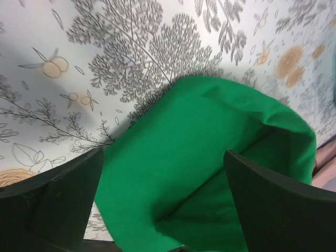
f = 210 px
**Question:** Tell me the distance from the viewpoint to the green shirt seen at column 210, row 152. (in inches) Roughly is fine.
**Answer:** 10

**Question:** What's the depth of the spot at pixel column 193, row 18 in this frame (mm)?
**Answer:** 146

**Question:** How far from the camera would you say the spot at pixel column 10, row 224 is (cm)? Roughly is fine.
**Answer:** 6

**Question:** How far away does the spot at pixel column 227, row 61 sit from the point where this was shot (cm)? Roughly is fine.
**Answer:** 19

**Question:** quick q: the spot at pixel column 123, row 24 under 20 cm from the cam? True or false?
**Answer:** True

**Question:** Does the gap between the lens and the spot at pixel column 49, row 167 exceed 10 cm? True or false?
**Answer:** True

